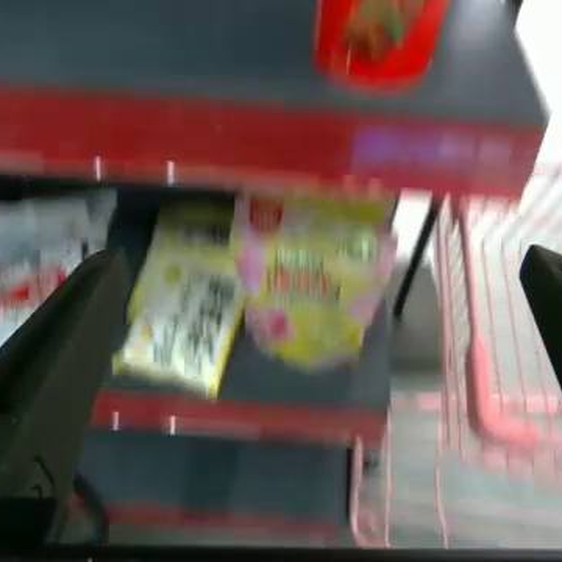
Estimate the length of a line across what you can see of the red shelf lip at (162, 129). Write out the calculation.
Physical size ≈ 4.4 cm
Edges: (159, 181), (164, 98)
Apparent size = √((164 - 159)² + (181 - 98)²) = 83 px
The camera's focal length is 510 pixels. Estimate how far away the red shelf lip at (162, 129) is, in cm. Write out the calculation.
Distance from the camera = focal length · physical size / apparent size = 510 · 4.4 / 83 = 27.0 cm
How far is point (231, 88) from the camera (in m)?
0.260
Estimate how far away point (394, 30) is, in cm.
23.9
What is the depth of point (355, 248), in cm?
50.3
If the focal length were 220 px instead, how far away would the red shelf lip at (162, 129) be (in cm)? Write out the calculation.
Distance from the camera = focal length · physical size / apparent size = 220 · 4.4 / 83 = 11.7 cm
